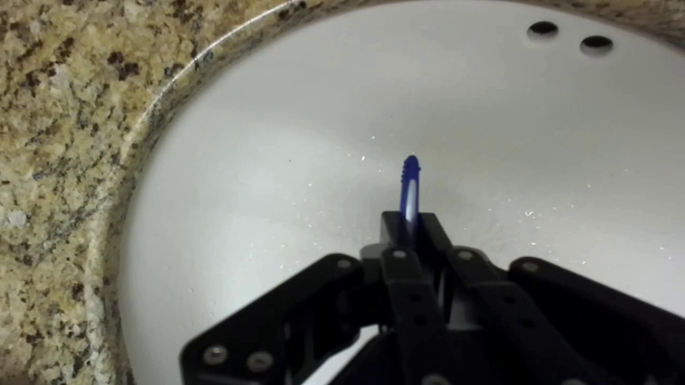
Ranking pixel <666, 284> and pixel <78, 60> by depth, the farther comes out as pixel <78, 60>.
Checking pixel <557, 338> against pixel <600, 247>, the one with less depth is pixel <557, 338>.
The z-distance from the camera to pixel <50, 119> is 22.8 cm.
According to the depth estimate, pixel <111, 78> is 22.4 cm from the camera.
